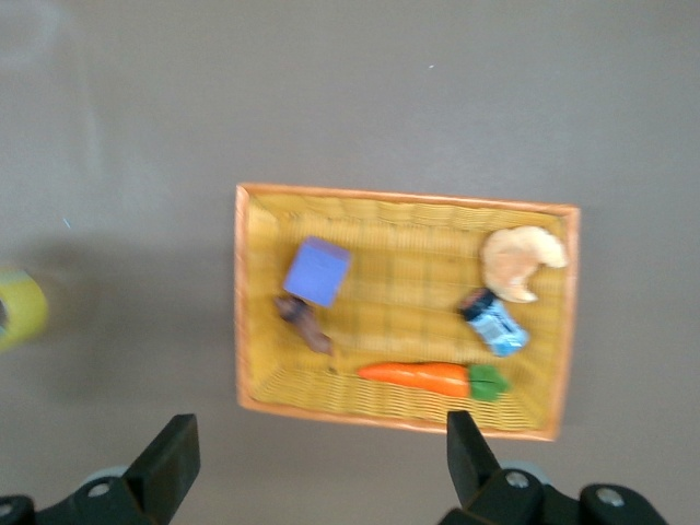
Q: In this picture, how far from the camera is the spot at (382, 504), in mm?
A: 600 mm
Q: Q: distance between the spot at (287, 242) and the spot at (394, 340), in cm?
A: 19.3 cm
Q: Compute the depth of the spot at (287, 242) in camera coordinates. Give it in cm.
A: 55.9 cm
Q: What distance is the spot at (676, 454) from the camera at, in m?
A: 0.556 m
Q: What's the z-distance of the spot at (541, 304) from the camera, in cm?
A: 51.4 cm
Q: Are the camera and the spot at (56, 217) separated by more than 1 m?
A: No
